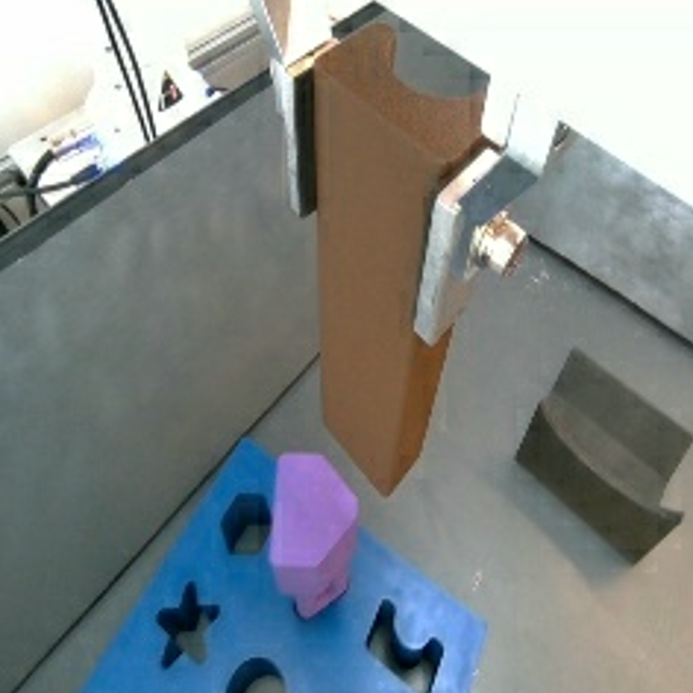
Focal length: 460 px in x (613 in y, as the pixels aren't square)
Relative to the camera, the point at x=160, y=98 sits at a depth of 55.1 cm.
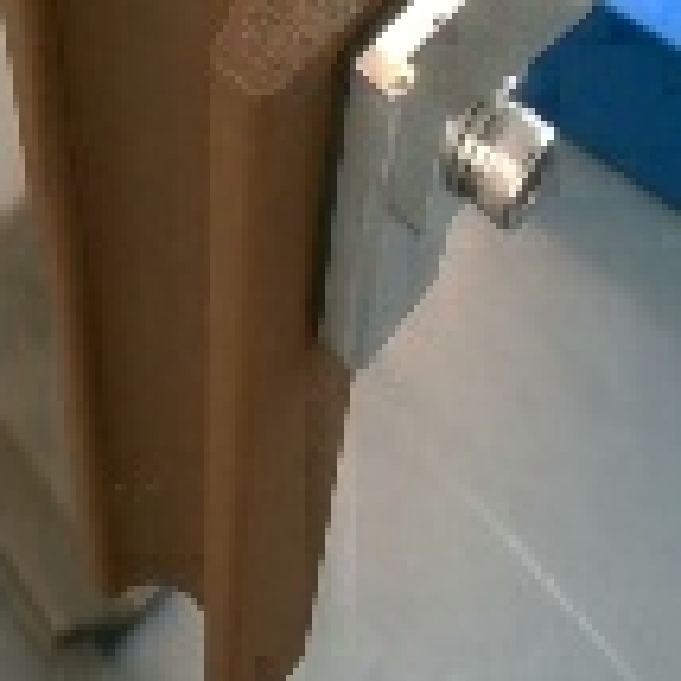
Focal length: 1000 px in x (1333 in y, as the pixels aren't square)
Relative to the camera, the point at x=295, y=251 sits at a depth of 12.0 cm.
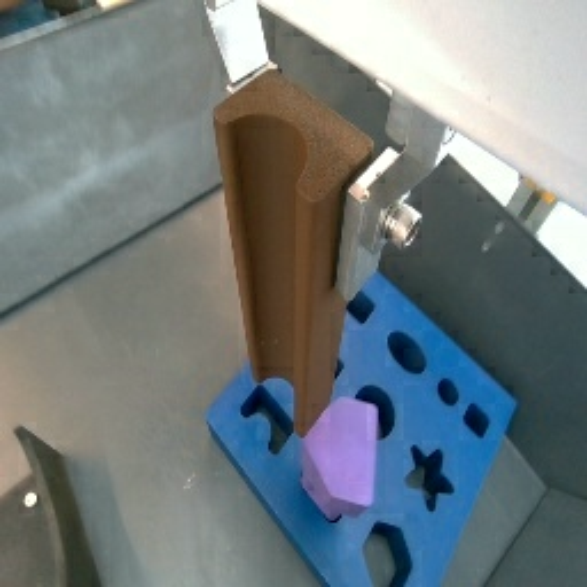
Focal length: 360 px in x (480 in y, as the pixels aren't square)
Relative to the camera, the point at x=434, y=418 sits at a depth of 36.0 cm.
